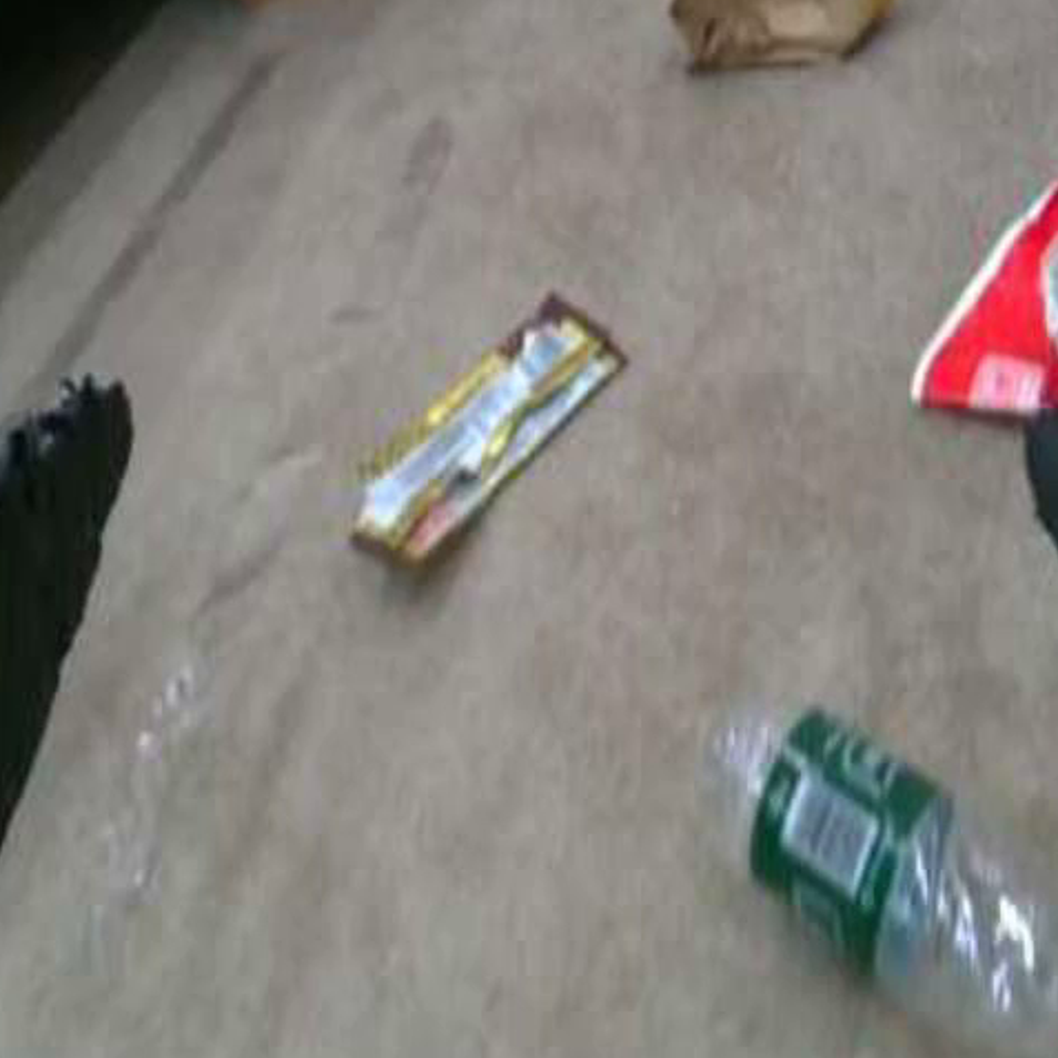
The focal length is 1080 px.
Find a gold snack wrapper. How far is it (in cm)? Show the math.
Position in the image: (433, 477)
Opposite edges: (364, 545), (590, 319)
Size in pixels = sqrt((590 - 364)^2 + (545 - 319)^2) = 320 px
Real size ≈ 20.0 cm
Distance = focal length * real size / size in pixels = 1080 * 20.0 / 320 = 67.5 cm
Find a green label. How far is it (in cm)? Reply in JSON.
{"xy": [839, 810], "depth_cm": 38.8}
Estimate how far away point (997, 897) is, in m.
0.37
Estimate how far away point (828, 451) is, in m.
0.59
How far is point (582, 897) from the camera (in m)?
0.48
